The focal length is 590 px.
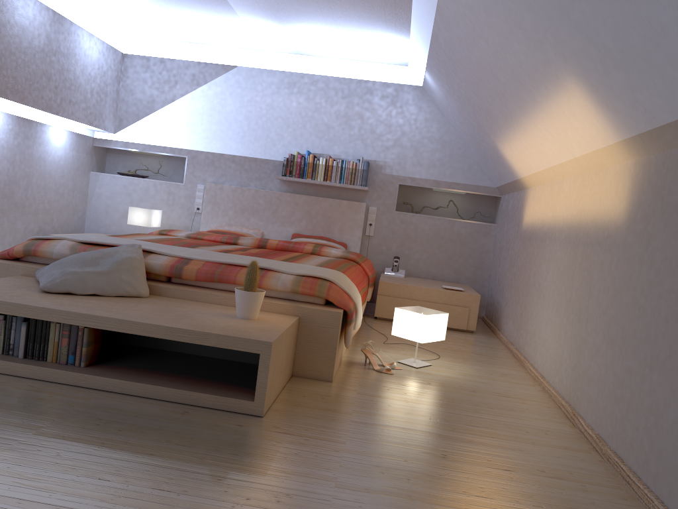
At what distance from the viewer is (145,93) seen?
20.0ft

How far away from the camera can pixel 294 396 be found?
8.69 feet

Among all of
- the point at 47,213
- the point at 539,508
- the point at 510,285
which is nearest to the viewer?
the point at 539,508

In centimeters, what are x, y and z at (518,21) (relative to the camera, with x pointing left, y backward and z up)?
(-82, -269, 107)

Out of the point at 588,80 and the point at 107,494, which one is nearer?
the point at 107,494

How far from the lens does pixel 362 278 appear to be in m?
4.19

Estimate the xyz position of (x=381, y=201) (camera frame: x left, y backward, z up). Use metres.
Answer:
(-0.43, -5.89, 0.54)

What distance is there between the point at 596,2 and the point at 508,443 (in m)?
1.69

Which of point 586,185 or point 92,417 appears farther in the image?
point 586,185

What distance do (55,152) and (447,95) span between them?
3.65 metres

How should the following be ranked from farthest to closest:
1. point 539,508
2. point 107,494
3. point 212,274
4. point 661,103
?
1. point 212,274
2. point 661,103
3. point 539,508
4. point 107,494

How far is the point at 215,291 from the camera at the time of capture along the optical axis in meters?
3.07

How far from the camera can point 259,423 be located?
227cm

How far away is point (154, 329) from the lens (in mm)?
2360

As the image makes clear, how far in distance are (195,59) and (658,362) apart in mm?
5282

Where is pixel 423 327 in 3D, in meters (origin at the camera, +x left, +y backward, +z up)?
(-0.49, -3.40, -0.42)

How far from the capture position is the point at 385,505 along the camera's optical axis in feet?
5.72

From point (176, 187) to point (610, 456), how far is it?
194 inches

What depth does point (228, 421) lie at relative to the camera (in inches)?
88.5

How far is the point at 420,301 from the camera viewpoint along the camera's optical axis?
496cm

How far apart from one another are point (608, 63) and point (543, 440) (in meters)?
1.54

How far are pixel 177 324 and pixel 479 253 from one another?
400 centimetres

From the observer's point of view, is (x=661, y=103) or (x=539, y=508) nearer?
(x=539, y=508)
